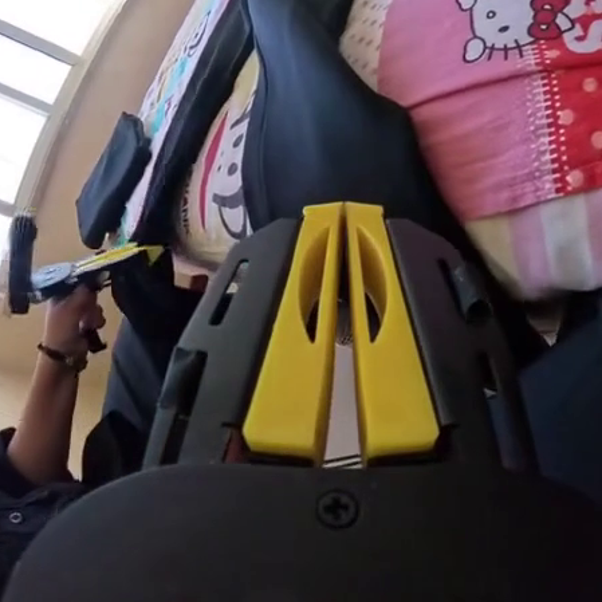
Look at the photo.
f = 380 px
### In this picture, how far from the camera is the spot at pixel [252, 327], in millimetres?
~82 mm

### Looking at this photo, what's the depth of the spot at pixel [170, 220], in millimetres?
~571 mm

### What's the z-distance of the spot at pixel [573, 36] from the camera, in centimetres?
~12.8 cm

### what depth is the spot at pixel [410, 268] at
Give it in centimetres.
~9.0 cm

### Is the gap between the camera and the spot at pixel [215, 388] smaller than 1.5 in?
no

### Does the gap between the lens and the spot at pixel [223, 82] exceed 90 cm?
no

